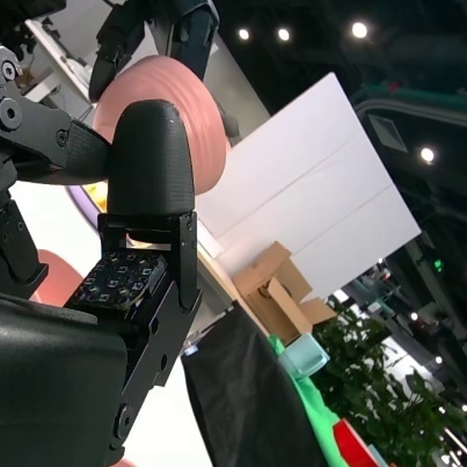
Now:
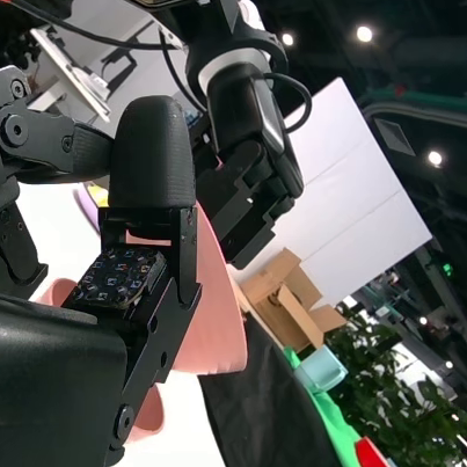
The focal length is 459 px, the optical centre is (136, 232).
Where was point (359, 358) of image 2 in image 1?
[349, 352]
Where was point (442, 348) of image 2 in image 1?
[432, 343]
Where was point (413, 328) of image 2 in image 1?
[404, 323]
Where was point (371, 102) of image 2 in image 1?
[365, 98]
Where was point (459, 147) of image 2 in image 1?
[452, 145]
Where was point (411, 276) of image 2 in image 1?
[403, 272]
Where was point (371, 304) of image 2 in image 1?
[363, 299]
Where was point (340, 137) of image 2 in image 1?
[331, 131]
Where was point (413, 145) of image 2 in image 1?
[406, 141]
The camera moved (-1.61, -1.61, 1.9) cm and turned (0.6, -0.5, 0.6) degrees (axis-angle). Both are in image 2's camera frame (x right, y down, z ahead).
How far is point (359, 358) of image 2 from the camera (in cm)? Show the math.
Match in image 1: (349, 352)
Lens distortion: small
Without the rotation = (349, 352) rotated by (-0.6, 0.5, -0.6) degrees = (356, 355)
Parallax in x = 356 - 359 = -3 px, too small to triangulate
Depth by eye ≈ 366.9 cm
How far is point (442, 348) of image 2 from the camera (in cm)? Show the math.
Match in image 1: (432, 343)
Lens distortion: too large to triangulate
Depth by eye ≈ 459.0 cm
